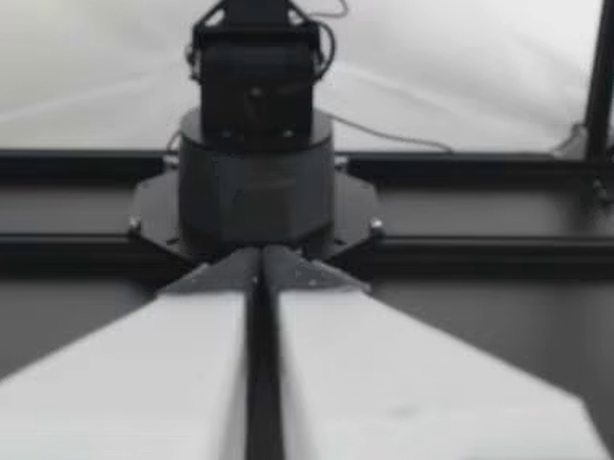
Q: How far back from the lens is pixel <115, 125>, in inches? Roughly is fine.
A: 40 in
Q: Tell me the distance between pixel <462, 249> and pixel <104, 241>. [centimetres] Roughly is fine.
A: 28 cm
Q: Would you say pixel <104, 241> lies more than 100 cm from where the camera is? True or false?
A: false
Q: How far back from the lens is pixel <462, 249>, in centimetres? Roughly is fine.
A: 80 cm
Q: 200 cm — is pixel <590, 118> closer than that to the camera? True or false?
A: true
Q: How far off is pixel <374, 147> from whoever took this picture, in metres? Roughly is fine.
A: 0.99 m
